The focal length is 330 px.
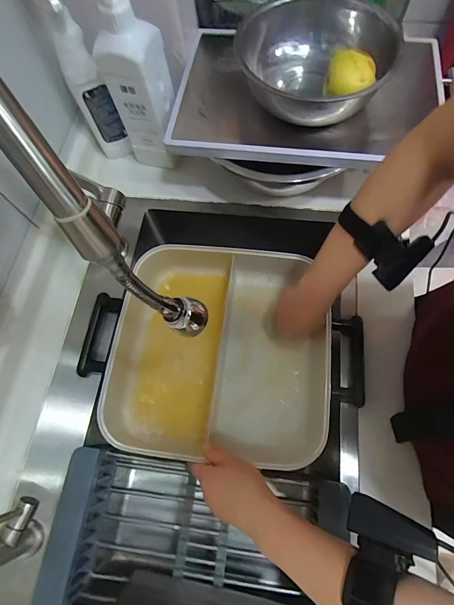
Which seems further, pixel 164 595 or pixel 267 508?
pixel 164 595

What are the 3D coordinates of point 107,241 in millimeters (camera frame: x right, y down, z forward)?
(-84, -43, 234)

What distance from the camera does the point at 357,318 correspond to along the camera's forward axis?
47.5 cm

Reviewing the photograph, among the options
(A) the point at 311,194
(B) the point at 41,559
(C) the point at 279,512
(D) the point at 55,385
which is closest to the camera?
(C) the point at 279,512

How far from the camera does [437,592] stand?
9.52 inches

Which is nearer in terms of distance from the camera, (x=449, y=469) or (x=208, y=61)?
(x=449, y=469)

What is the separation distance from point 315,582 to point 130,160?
682 millimetres

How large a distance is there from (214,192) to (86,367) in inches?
14.42

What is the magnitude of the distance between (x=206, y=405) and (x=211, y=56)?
24.07 inches

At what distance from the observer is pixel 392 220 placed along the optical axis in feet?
1.06

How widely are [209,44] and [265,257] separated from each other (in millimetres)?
403

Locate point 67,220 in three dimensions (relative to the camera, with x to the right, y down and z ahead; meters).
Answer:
(-0.100, -0.051, 0.209)

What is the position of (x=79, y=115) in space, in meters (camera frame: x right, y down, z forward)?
(-0.258, -0.329, 0.586)

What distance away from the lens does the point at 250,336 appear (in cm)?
52.7

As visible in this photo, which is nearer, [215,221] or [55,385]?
[55,385]

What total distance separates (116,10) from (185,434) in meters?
0.57

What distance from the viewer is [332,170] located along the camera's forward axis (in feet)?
1.56

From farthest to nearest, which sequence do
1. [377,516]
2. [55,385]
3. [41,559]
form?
[55,385]
[41,559]
[377,516]

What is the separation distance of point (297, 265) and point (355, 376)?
0.19 metres

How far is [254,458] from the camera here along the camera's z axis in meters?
0.47

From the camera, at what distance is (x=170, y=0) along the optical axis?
48.4cm

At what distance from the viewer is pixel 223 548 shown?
0.47 meters

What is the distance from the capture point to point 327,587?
0.26 meters
